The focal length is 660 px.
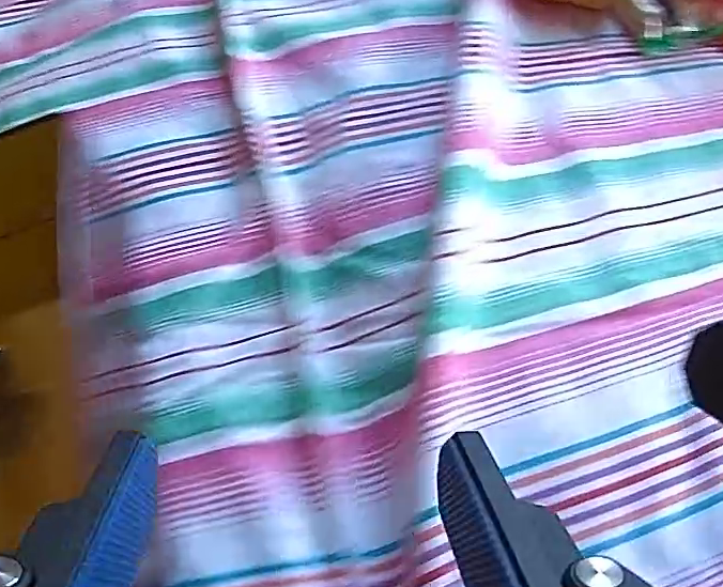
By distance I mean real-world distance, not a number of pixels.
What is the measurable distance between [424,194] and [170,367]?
107 millimetres

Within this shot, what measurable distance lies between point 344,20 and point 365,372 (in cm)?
17.8

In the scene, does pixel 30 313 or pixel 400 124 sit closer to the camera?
pixel 30 313

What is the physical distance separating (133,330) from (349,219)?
86mm

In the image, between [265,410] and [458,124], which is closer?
[265,410]

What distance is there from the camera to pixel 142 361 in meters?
0.209

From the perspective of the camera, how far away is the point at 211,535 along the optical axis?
176 mm

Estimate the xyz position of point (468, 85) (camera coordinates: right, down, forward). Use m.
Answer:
(0.042, -0.078, 0.238)

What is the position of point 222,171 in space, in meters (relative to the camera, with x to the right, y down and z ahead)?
(-0.054, -0.048, 0.252)

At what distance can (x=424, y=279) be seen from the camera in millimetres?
212

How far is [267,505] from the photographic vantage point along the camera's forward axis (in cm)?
17.9

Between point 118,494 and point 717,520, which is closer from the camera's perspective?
point 118,494

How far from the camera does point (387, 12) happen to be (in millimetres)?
295

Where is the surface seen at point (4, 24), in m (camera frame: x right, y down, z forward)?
(-0.215, -0.164, 0.333)

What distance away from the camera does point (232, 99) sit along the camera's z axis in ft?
0.898

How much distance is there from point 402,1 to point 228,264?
16.5 cm

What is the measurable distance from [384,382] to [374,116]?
115 millimetres

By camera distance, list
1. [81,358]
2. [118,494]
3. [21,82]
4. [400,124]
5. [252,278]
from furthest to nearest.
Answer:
[21,82]
[400,124]
[252,278]
[81,358]
[118,494]

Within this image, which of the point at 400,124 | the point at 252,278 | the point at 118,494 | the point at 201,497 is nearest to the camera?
the point at 118,494

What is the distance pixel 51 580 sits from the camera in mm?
72

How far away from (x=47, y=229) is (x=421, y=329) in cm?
15.5

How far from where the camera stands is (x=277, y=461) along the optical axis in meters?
0.187

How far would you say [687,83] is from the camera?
10.38 inches
